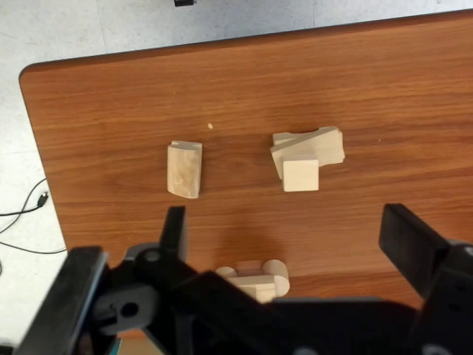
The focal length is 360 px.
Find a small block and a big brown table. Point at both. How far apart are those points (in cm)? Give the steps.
Small block: pixel (301, 175), depth: about 33.9 cm
Big brown table: pixel (427, 114), depth: about 35.9 cm
Gap across the image: about 14.3 cm
Depth gap = 35.9 - 33.9 = 2.0 cm
Straight-line distance = sqrt(gap across the image^2 + depth gap^2) = sqrt(14.3^2 + 2.0^2) = 14.4 cm
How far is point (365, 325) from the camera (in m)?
0.088
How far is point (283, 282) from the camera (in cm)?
41.7
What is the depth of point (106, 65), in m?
0.371
